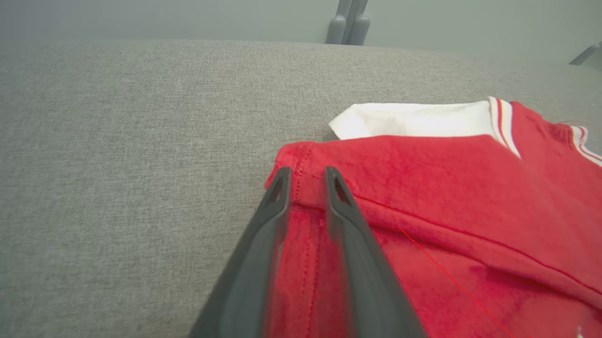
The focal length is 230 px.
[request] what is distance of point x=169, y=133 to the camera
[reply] 138 millimetres
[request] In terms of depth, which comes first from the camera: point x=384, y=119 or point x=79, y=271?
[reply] point x=79, y=271
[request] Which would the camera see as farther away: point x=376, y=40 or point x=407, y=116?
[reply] point x=376, y=40
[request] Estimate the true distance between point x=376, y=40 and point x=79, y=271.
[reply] 604 millimetres
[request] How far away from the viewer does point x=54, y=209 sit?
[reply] 109 millimetres
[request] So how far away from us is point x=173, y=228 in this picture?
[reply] 113 millimetres
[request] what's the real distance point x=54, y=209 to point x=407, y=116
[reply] 197 millimetres
